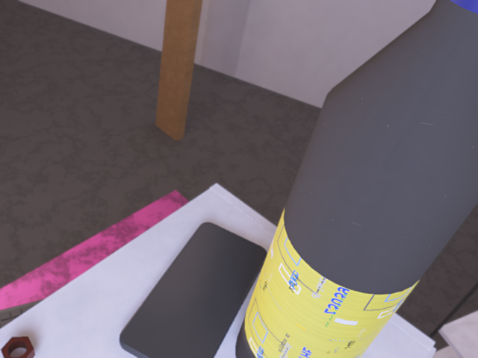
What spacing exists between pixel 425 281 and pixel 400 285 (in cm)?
207.2

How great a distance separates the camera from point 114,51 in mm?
3084

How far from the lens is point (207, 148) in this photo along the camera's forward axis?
252.9 cm

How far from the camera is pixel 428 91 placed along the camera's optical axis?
19.0 centimetres

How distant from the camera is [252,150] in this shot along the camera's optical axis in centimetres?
259.3

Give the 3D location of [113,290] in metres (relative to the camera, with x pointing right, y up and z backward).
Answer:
(-0.105, -0.094, -0.397)

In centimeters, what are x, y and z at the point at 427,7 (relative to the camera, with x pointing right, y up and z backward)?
(99.4, 90.7, -248.8)

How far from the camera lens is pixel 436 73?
0.188 metres

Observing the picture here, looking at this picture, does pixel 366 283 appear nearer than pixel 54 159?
Yes

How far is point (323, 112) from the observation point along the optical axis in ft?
0.742

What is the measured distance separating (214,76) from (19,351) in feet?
9.376

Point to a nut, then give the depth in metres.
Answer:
(16, 344), 0.343 metres

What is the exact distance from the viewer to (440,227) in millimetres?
216

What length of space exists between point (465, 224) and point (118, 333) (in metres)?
2.467

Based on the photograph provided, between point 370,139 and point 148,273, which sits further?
point 148,273

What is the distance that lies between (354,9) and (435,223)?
264.8cm

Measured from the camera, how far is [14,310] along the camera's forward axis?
2.924 ft
